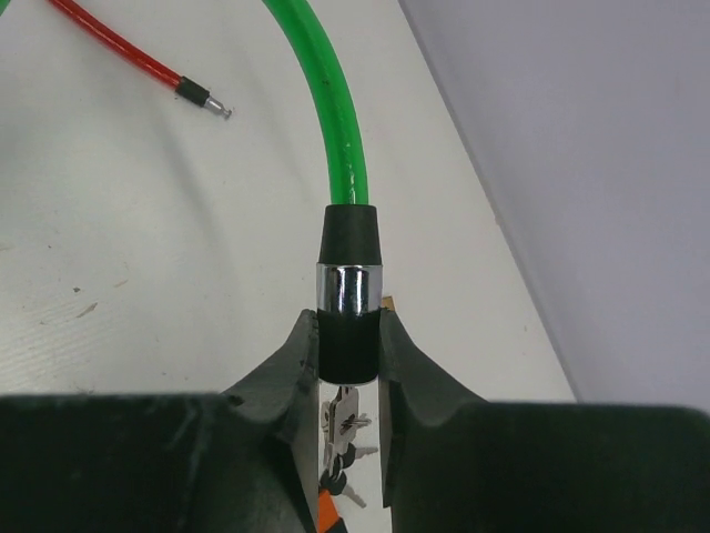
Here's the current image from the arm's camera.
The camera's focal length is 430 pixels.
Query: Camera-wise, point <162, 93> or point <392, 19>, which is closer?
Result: point <162, 93>
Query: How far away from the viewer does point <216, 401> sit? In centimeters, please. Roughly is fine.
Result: 4
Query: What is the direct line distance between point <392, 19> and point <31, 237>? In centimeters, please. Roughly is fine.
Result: 47
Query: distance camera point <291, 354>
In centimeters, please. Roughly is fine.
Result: 10
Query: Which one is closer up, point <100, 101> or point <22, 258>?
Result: point <22, 258>
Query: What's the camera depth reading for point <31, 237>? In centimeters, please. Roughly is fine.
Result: 30
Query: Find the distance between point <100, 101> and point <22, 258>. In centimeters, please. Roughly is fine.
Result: 14
